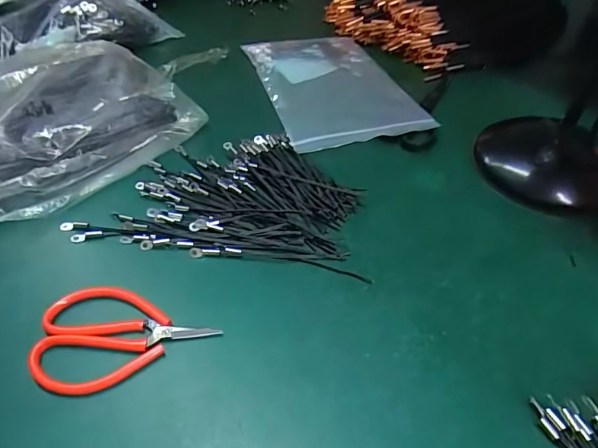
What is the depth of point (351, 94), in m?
0.507
